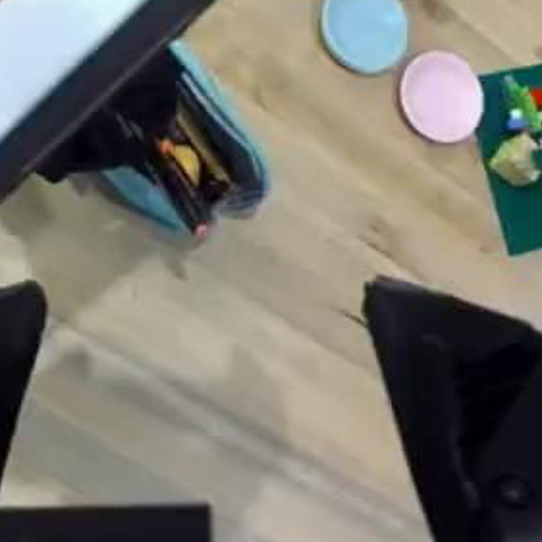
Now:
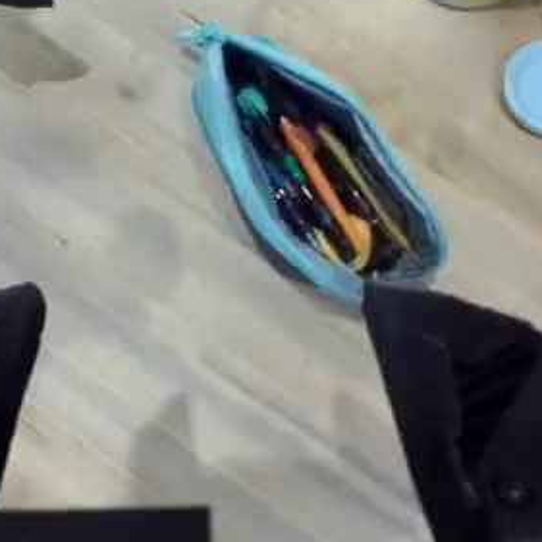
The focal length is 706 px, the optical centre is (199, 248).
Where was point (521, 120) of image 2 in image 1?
[336, 55]
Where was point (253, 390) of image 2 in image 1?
[84, 327]
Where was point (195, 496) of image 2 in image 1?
[28, 437]
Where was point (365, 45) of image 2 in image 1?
out of view
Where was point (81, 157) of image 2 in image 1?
out of view
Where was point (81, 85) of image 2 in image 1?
out of view
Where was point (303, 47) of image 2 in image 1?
out of view
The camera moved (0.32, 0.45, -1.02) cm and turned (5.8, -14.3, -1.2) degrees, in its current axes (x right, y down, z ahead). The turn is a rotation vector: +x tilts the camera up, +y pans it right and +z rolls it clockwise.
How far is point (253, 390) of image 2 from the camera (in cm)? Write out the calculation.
Match in image 1: (84, 327)
Lens distortion: small
Without the rotation = (84, 327) rotated by (-5.8, 14.3, 1.2) degrees = (259, 399)
Parallax in y = 399 - 390 = 9 px, too small to triangulate
Depth by eye ≈ 51.9 cm
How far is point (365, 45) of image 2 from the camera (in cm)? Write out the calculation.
Match in image 1: out of view, so can't triangulate
Depth by eye ≈ 57.8 cm
